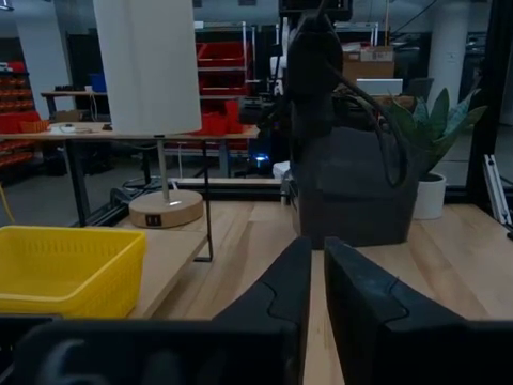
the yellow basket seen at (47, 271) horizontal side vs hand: left
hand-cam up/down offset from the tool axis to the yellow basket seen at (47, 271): down 0.135 m
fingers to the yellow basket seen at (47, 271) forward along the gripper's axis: 0.204 m
